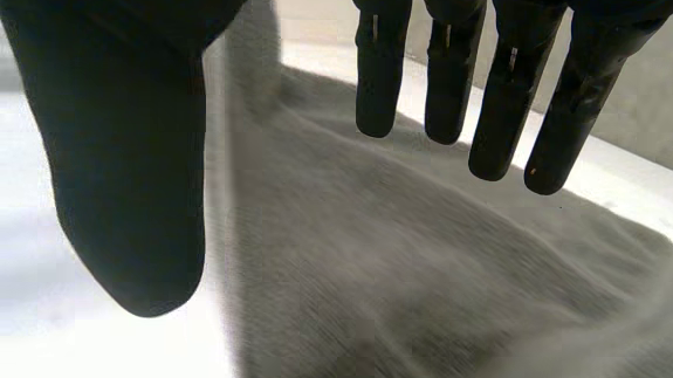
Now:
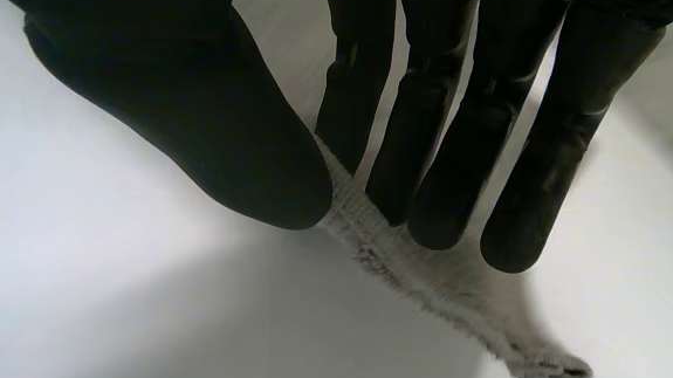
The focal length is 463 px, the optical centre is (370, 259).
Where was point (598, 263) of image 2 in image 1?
out of view
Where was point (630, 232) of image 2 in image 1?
out of view
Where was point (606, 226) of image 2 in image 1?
out of view
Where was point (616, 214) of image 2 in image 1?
out of view
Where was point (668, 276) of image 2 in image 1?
out of view
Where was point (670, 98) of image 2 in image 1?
out of view
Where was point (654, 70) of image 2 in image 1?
out of view
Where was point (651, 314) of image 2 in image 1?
out of view
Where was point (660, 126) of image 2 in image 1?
out of view
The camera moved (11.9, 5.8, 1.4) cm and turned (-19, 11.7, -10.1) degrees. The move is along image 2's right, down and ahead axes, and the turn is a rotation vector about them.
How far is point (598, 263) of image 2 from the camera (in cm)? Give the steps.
In image 1: out of view, so can't triangulate
Depth by eye ~ 46.2 cm
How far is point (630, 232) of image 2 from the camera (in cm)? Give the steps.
In image 1: out of view, so can't triangulate
Depth by eye ~ 49.8 cm
